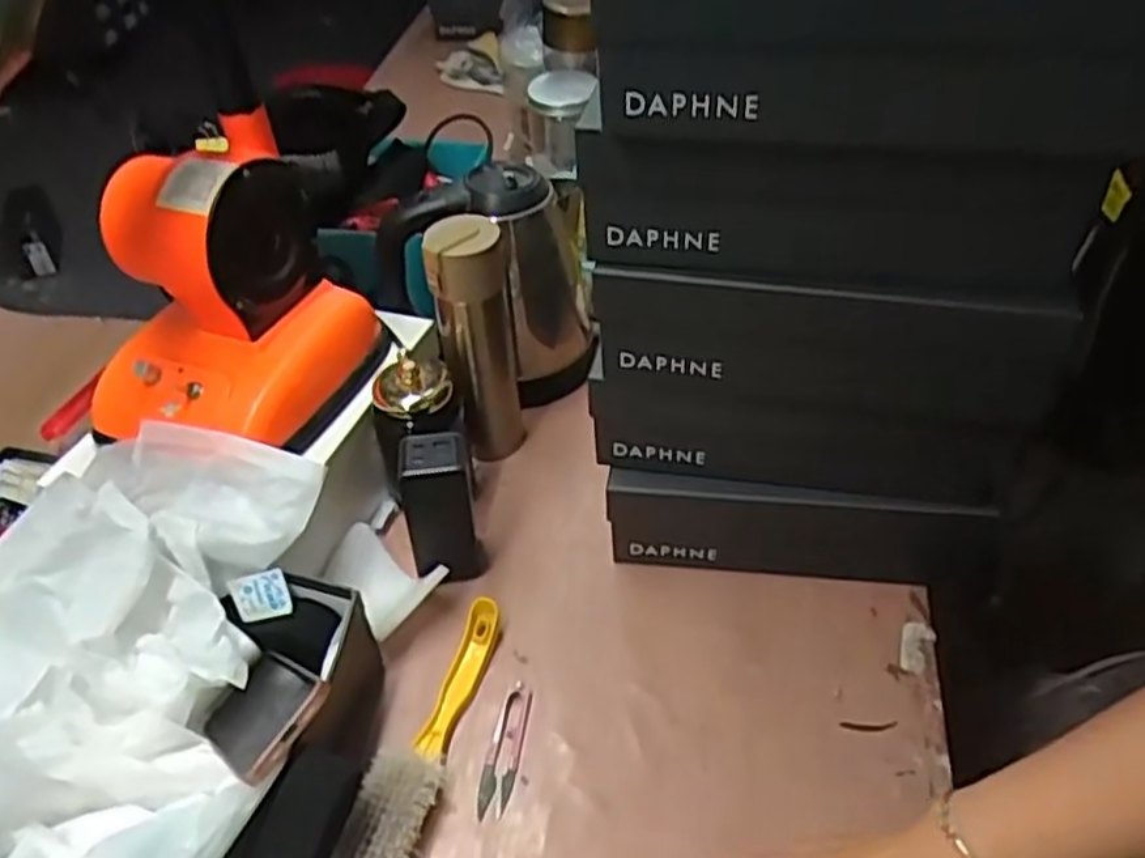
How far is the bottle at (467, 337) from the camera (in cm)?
81.9
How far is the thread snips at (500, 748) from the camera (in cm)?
65.6
